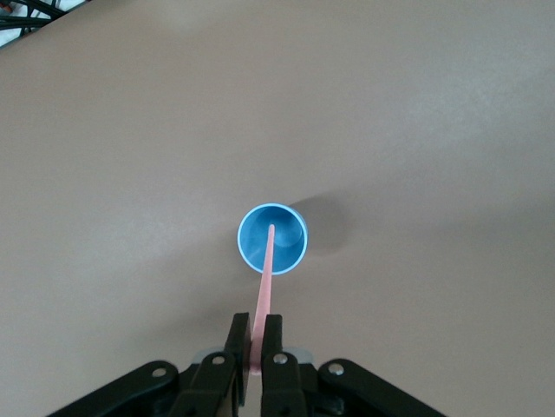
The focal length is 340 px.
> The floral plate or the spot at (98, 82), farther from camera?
floral plate not visible
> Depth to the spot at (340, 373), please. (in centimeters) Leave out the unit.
10.6
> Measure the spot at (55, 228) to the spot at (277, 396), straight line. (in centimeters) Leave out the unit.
55.5
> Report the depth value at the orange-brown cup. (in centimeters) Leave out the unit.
no orange-brown cup in view
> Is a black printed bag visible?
no
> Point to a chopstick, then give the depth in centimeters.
(266, 277), 23.0 cm
